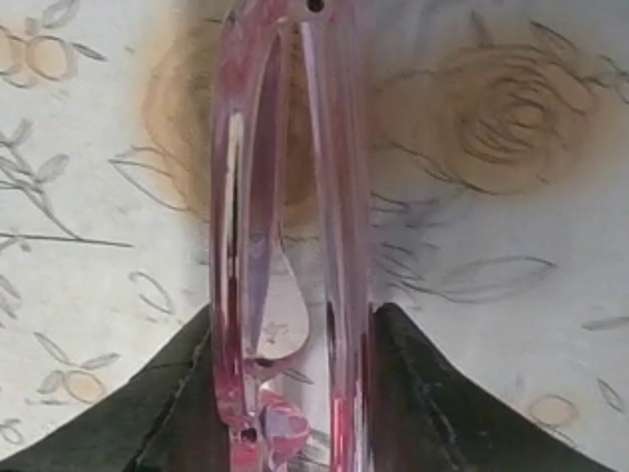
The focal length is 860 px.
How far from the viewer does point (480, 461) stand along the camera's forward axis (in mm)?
79

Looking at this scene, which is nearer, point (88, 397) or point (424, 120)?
point (424, 120)

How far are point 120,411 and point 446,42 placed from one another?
75 mm

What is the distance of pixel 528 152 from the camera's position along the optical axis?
0.457 ft

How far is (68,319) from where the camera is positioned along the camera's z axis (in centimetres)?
17.9

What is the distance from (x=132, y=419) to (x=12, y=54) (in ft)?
0.27

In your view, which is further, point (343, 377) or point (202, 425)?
point (343, 377)

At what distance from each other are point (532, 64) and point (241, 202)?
5.4 cm

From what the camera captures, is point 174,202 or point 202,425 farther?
point 174,202

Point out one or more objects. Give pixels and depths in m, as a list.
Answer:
- sunglasses (345, 222): 0.152 m

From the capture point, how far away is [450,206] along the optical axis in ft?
0.48

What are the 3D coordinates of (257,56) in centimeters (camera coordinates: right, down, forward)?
(-0.9, -2.9, 13.9)

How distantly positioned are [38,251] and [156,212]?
0.03 meters

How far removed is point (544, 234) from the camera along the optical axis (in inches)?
5.78

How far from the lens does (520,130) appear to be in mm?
138

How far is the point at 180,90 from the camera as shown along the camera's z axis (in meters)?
0.14

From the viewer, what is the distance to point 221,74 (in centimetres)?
14.2

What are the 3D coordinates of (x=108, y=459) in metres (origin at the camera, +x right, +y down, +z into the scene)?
(-0.019, 0.021, 0.081)
